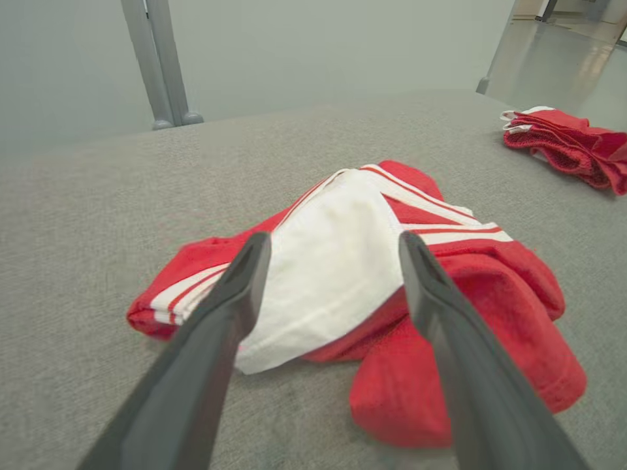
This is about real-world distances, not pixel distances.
The segment joining the spot at pixel <206, 25> and the spot at pixel <588, 173> has a length of 0.664 metres.
The z-distance from the camera to the spot at pixel <588, 173> is 0.331 metres.
In this image, the depth of the spot at pixel <571, 374> is roughly 0.136 metres.
